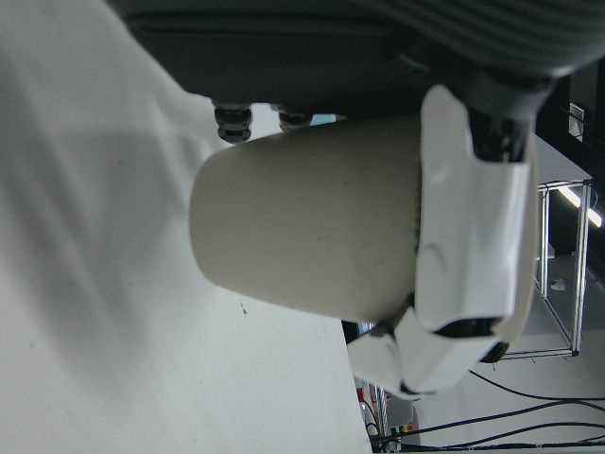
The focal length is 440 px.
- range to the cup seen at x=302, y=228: 11.6 centimeters
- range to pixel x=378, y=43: 7.4 centimeters
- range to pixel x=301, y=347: 41.5 centimeters
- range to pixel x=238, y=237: 12.9 centimeters
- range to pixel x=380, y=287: 10.7 centimeters
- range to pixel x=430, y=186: 8.3 centimeters
